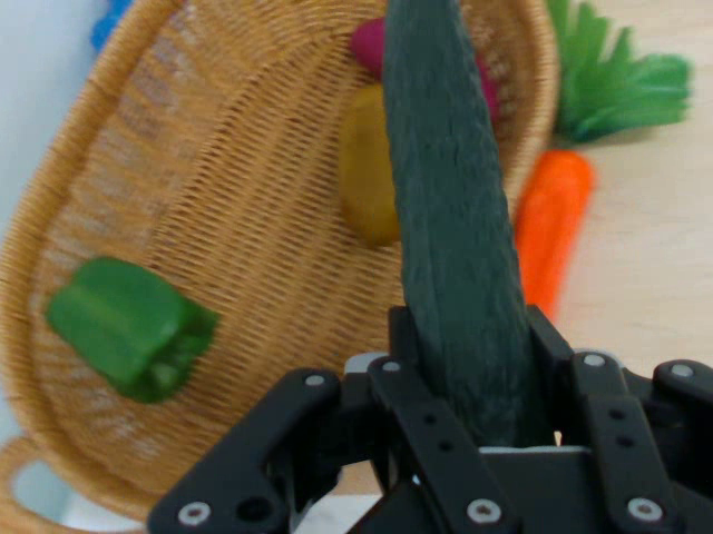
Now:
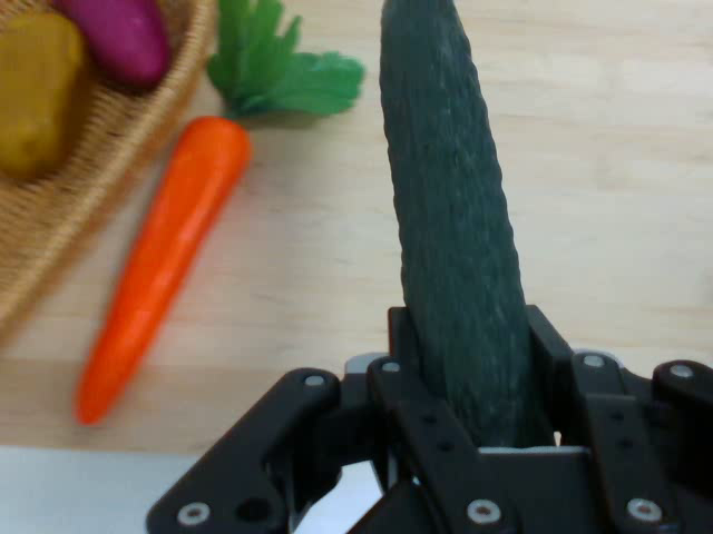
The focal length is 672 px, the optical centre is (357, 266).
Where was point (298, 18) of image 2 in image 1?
[626, 29]
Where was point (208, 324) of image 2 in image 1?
hidden
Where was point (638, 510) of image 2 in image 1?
on the gripper
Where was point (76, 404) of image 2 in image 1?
hidden
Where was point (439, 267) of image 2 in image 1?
moved
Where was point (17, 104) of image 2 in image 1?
[382, 177]
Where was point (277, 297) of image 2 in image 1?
[649, 324]
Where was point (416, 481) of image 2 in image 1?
on the gripper
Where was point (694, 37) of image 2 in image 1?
out of view
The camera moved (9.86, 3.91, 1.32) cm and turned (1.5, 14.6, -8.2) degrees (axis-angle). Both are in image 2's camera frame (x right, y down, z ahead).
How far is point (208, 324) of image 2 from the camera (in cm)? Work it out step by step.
Same point in image 1: hidden, so can't triangulate
Depth ≈ 37.0 cm
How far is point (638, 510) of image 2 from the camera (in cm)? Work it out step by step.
Same point in image 1: it moves with the camera, so can't triangulate
Depth ≈ 9.3 cm
